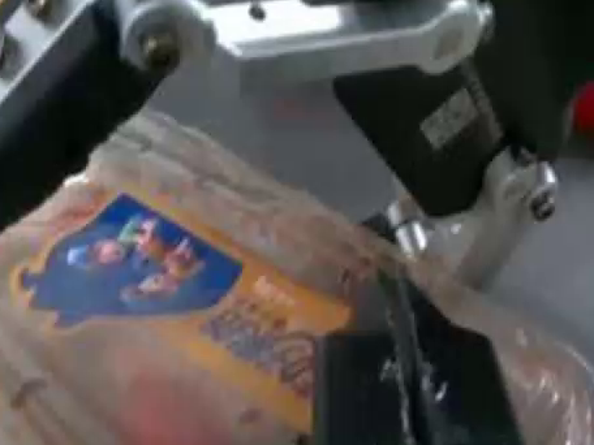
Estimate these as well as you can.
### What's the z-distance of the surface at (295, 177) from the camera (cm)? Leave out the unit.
29.9

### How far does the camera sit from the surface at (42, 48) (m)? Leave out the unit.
0.129

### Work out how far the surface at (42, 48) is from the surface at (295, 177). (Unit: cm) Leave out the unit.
17.8

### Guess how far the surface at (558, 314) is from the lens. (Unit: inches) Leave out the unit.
8.7

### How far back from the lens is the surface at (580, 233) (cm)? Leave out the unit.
25.7

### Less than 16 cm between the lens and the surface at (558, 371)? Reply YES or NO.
NO.

